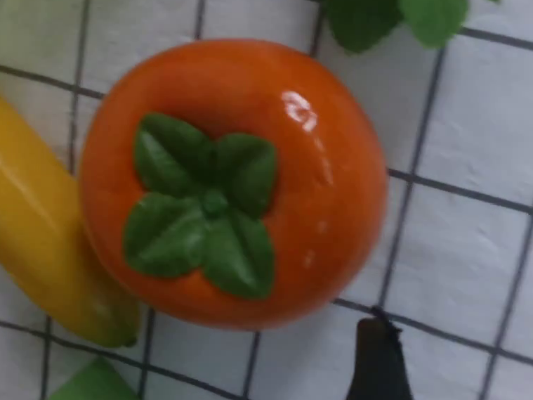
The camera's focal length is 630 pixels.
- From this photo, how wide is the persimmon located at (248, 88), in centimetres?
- 8.2 cm
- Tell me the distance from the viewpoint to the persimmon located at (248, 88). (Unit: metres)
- 0.157 m
